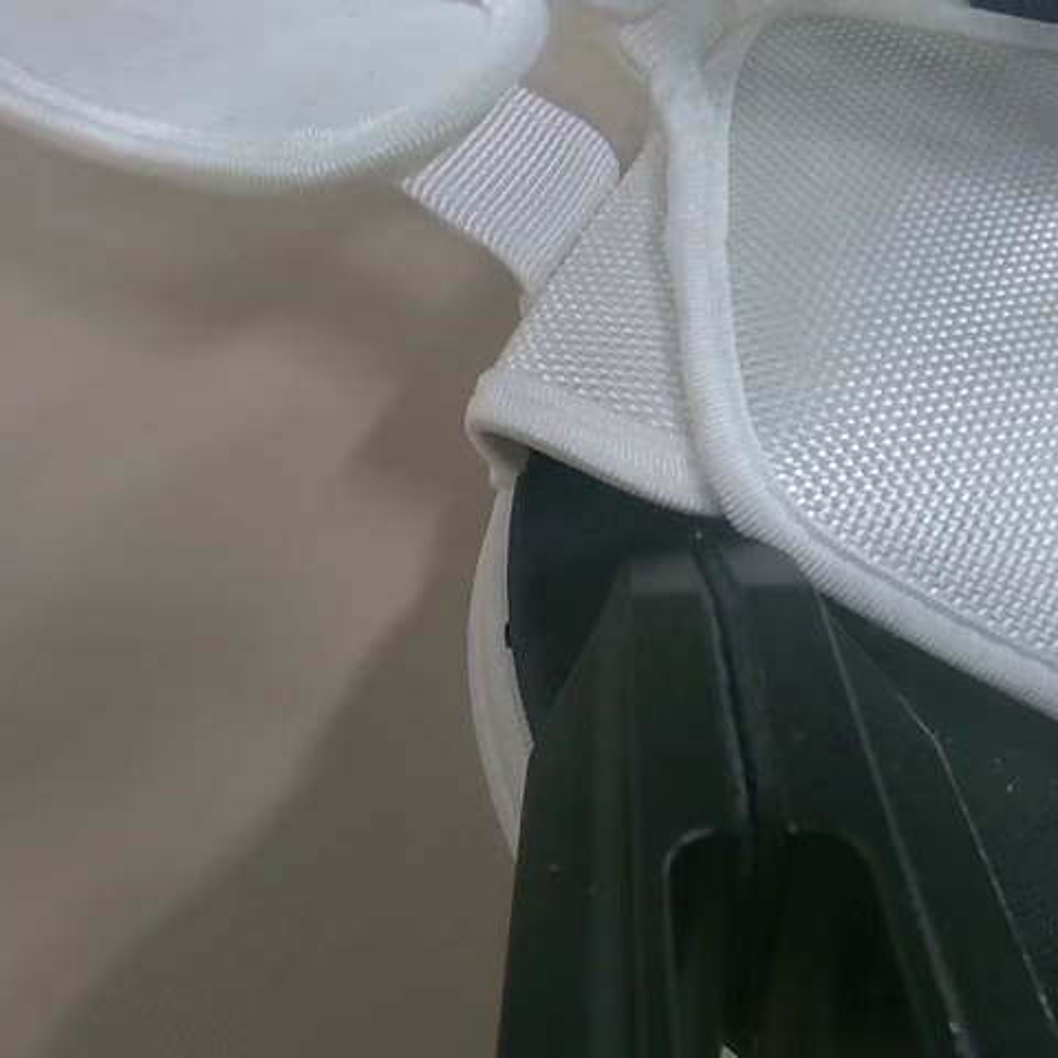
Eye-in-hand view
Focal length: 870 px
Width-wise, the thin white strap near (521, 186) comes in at 1.8 centimeters.
